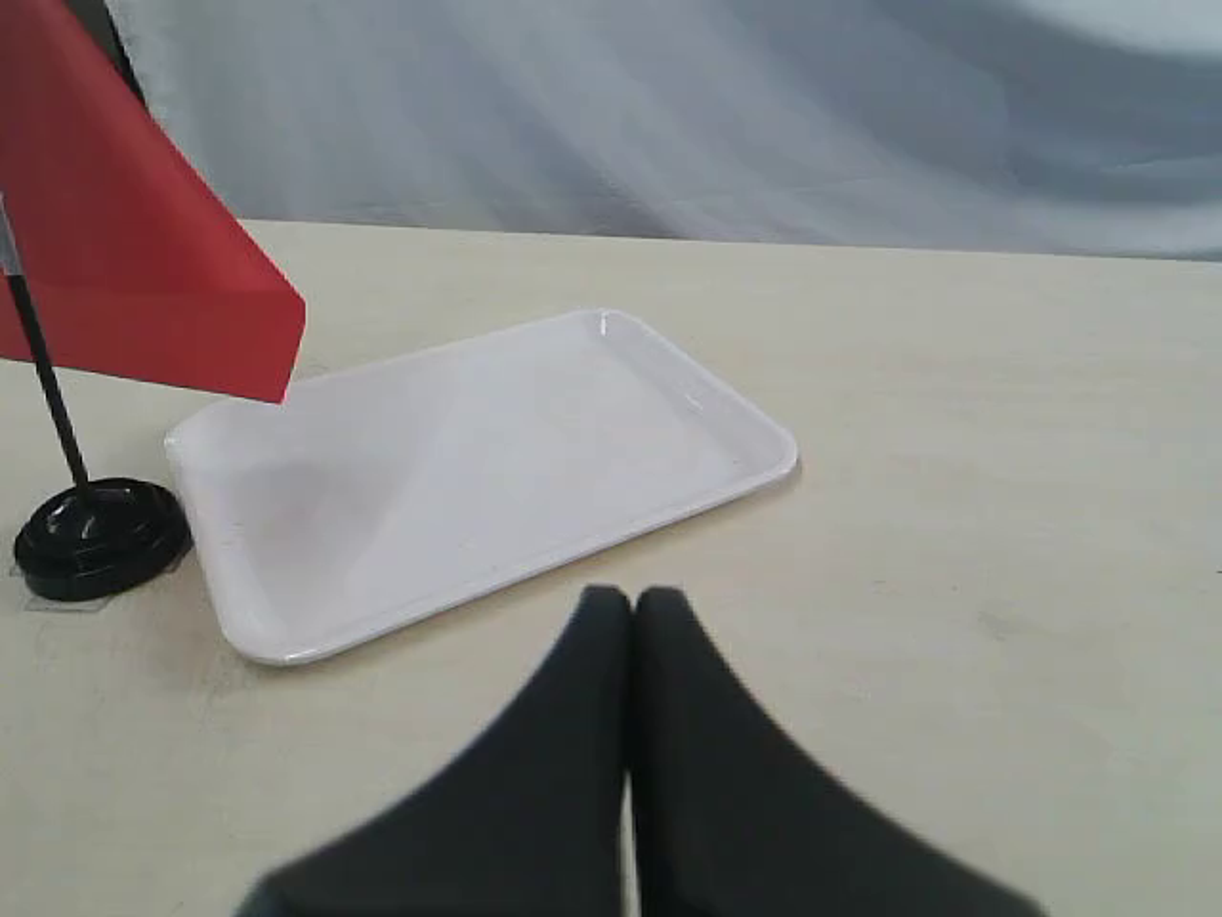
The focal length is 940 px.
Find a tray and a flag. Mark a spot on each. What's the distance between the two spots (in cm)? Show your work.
Tray: at (629, 440), depth ~ 46.8 cm
Flag: at (134, 247), depth ~ 33.8 cm
Gap in the image plane ~ 19.3 cm
Depth gap = 46.8 - 33.8 = 13.0 cm
Total distance = sqrt(gap in the image plane**2 + depth gap**2) = sqrt(19.3**2 + 13.0**2) = 23.3 cm
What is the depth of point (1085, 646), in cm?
35.7
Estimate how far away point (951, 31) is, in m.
1.07
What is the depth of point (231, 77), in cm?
124.2
